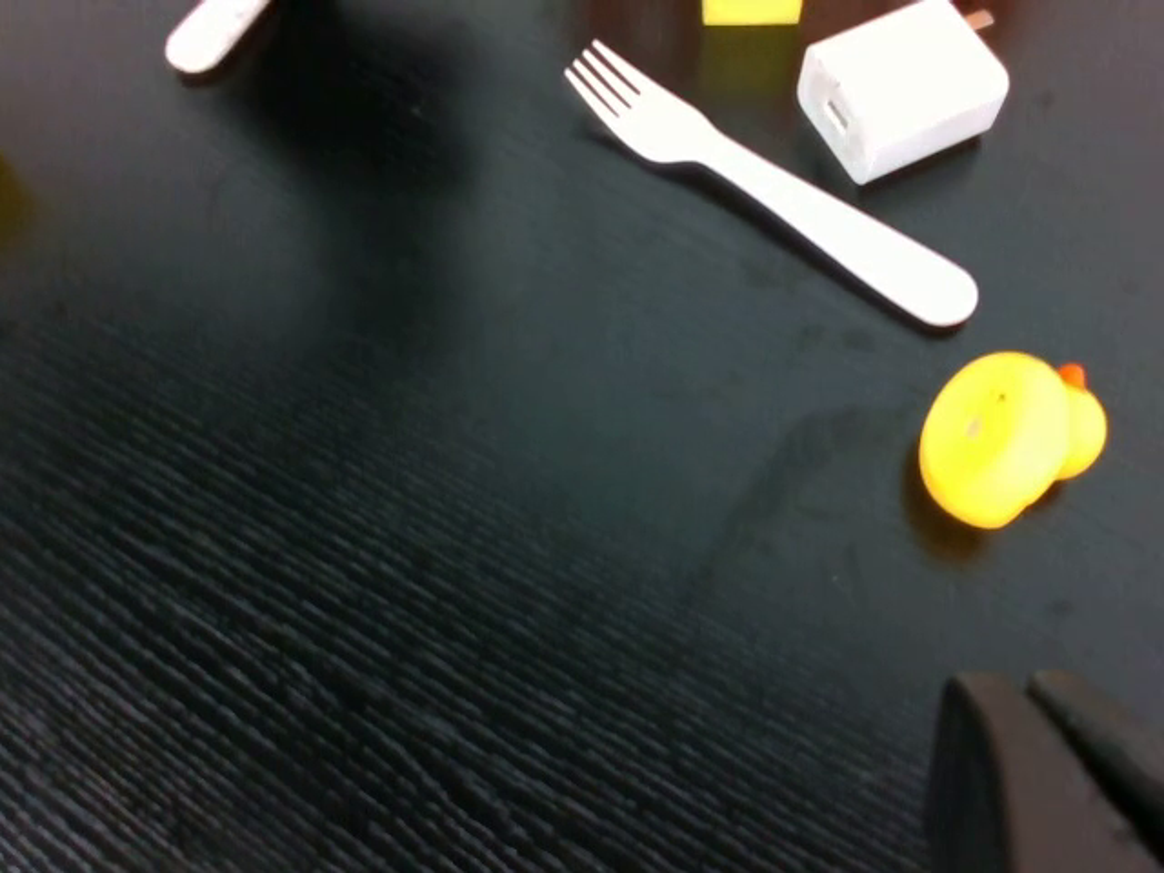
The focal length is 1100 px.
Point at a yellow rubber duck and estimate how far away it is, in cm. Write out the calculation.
Pixel: (1003, 439)
Endpoints: (956, 516), (1036, 357)
Size in the image = sqrt((1036 - 956)^2 + (516 - 357)^2) = 178 px
Actual size ≈ 4.9 cm
Distance from the camera = focal length * actual size / size in the image = 1100 * 4.9 / 178 = 30.3 cm
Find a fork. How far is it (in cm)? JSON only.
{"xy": [764, 180], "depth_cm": 37.2}
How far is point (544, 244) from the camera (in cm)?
37.0
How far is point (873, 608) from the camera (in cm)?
31.8
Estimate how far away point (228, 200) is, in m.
0.380
